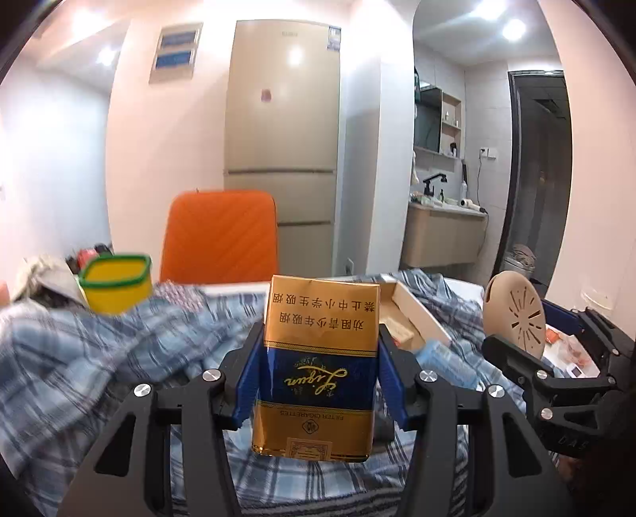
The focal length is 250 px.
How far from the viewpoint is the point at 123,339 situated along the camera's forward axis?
205 mm

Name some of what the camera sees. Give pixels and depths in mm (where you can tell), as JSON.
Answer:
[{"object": "open white box", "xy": [410, 314], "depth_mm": 392}, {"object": "blue plaid cloth", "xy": [99, 358]}]

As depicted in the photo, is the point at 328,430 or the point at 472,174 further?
the point at 472,174

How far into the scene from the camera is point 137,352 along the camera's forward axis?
7.38 inches

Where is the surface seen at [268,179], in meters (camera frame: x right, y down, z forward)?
(-0.212, -0.373, 1.002)

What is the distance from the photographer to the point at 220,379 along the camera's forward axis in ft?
0.23

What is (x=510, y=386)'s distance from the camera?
215 mm

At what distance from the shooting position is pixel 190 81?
41.67 inches

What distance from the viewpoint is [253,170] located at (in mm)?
967

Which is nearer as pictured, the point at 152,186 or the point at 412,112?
the point at 412,112

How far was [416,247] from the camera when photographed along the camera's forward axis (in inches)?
58.17

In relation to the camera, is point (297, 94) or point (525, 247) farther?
point (525, 247)

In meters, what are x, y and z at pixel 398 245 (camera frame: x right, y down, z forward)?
(0.496, -0.118, 1.420)

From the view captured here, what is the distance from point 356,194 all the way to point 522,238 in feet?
7.12

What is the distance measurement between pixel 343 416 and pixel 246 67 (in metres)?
1.19

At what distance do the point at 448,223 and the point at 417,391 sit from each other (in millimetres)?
1654

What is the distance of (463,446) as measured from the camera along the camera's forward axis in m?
0.16

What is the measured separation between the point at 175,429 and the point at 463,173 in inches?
96.67
